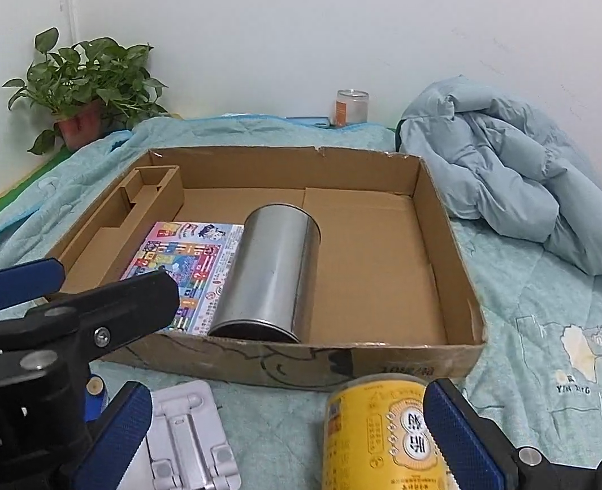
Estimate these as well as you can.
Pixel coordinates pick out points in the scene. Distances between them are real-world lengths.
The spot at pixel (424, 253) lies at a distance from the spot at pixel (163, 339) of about 31.9cm.
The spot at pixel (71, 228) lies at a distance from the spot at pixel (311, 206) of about 32.6cm.
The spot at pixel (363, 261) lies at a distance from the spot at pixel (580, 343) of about 29.9cm.
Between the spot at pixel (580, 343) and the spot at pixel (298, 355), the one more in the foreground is the spot at pixel (298, 355).
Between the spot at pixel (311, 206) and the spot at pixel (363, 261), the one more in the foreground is the spot at pixel (363, 261).
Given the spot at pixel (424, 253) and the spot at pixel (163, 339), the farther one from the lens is the spot at pixel (424, 253).
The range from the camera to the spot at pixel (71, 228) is 34.9cm.
